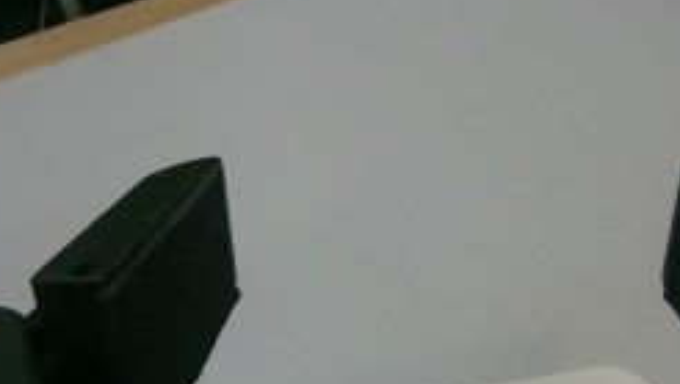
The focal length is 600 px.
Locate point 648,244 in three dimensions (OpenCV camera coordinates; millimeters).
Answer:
(140, 24, 257)

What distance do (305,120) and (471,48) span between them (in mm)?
131

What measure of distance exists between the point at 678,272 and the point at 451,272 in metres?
0.166

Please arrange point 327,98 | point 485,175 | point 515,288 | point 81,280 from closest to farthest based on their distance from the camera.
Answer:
point 81,280 → point 515,288 → point 485,175 → point 327,98

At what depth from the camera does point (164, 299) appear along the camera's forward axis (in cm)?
8.4

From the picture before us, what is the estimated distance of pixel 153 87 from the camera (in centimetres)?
41.1

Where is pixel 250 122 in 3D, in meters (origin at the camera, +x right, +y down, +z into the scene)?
(-0.052, -0.040, 0.365)

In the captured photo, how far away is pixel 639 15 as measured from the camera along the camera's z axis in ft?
1.373

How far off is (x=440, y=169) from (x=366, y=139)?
0.163 feet

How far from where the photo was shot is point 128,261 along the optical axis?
78mm

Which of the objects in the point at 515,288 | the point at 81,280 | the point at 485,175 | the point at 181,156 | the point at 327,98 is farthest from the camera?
the point at 327,98

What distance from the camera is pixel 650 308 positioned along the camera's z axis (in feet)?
0.758

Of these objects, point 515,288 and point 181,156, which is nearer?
point 515,288

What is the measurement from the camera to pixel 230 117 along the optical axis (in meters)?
0.373

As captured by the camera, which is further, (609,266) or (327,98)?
(327,98)

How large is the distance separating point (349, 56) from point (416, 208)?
160mm

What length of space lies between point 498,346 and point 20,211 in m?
0.251

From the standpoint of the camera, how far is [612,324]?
22.8 centimetres

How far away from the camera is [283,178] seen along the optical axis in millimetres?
323

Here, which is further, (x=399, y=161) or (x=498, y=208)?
(x=399, y=161)

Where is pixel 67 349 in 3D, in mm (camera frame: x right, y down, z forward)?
(-32, 19, 75)

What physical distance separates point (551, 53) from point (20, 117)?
0.340 m

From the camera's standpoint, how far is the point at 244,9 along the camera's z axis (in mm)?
491
